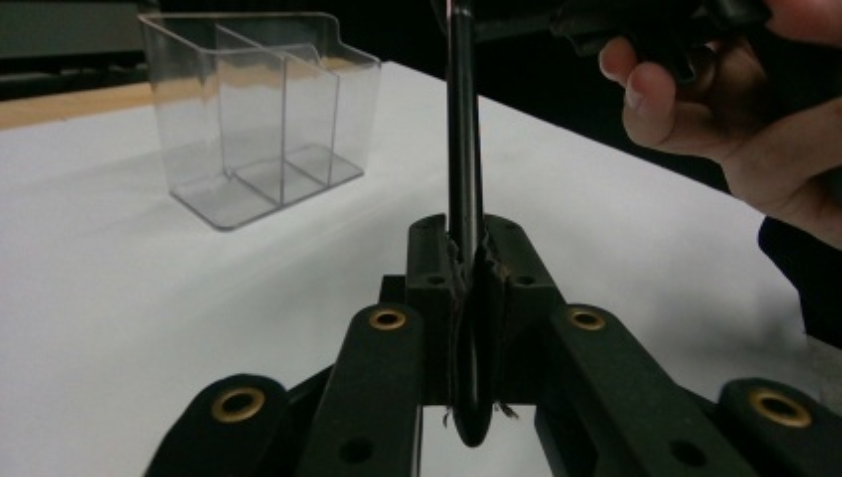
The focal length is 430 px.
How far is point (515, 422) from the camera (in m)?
0.186
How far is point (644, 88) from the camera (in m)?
0.148
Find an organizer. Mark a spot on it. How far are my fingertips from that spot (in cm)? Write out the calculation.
Where the fingertips would meet: pixel (460, 263), depth ≈ 11.2 cm
Organizer: pixel (265, 90), depth ≈ 22.1 cm
Forward = object depth − fingertip depth = 22.1 − 11.2 = 10.9 cm
Right of the fingertips ≈ -9.0 cm
Down from the fingertips ≈ -8.3 cm
Distance = √(forward² + right² + down²) = √(10.9² + (-9.0)² + (-8.3)²) = 16.4 cm
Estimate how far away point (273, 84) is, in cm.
22.2
